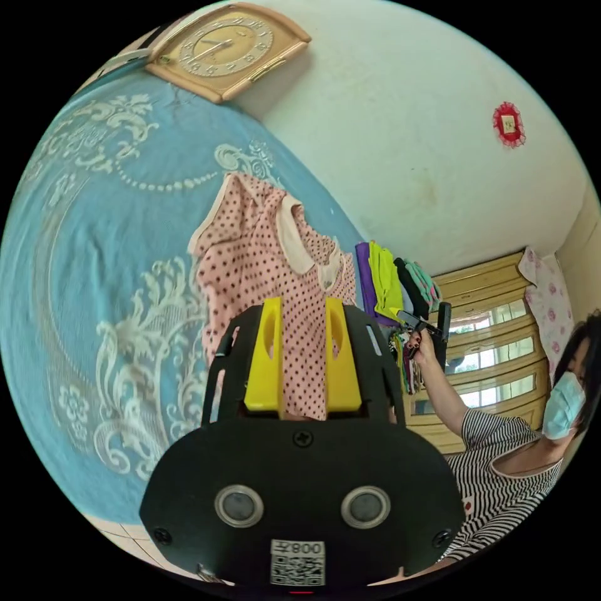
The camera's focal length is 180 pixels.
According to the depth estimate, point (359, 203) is 803 millimeters from the camera.
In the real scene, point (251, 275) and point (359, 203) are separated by 805 millimeters, point to point.
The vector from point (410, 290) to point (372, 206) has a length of 566 millimeters.
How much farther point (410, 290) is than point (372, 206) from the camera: 171 millimeters.
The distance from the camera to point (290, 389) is 302 millimeters.
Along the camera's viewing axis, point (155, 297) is 168 millimeters out.
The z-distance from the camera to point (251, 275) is 293 millimeters.
